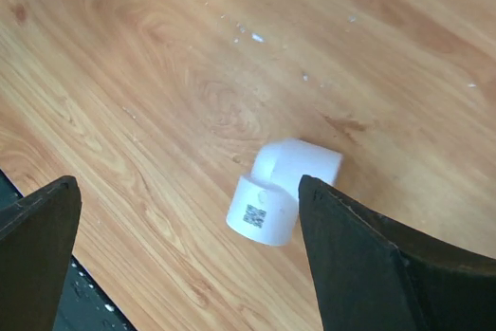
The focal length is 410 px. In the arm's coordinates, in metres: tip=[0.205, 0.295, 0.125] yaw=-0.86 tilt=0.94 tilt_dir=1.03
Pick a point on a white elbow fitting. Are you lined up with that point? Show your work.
White elbow fitting: at (265, 208)
Spot straight below the gripper: (254, 162)
Gap right in the image: about 0.015 m
Gap up in the image: about -0.021 m
Image right, in the arm's axes = (cos(yaw), sin(yaw)) = (cos(-0.86), sin(-0.86)) = (0.652, -0.758)
Image up, in the arm's axes = (-sin(yaw), cos(yaw)) = (0.758, 0.652)
Move = gap right * image right + gap up * image up = 0.015 * (0.652, -0.758) + (-0.021) * (0.758, 0.652) = (-0.006, -0.025) m
New position = tip + move = (0.205, 0.295) + (-0.006, -0.025) = (0.199, 0.270) m
Length of the move = sqrt((-0.006)^2 + (-0.025)^2) = 0.026 m
Lined up (within 0.02 m)? 0.026 >= 0.02, so no
